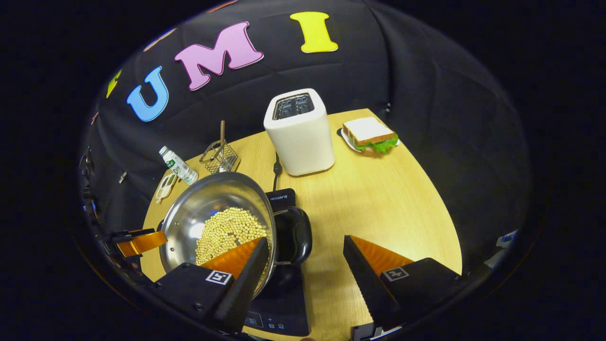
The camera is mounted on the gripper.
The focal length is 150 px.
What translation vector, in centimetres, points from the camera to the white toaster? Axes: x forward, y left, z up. (27.0, 0.9, 8.8)
